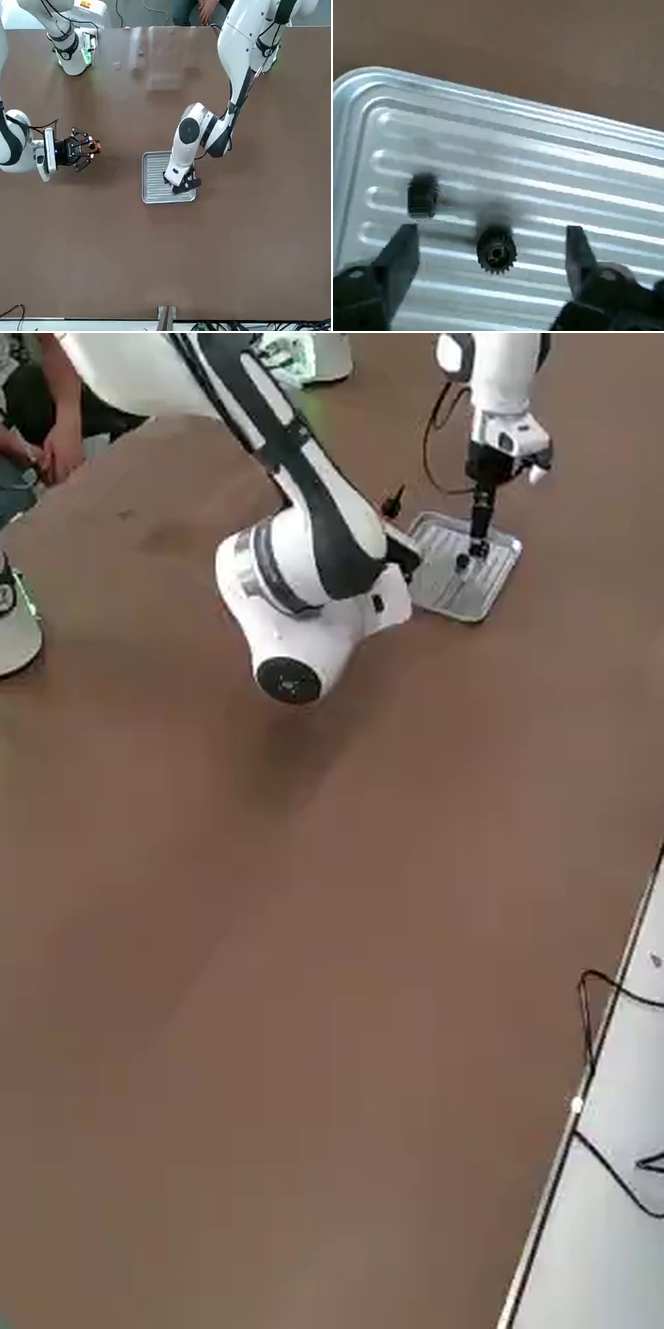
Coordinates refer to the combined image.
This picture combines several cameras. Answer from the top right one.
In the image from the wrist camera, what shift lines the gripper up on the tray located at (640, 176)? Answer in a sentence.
That's 0.083 meters to the right and 0.018 meters up.
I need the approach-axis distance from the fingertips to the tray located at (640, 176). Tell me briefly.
0.042 meters along the approach axis.
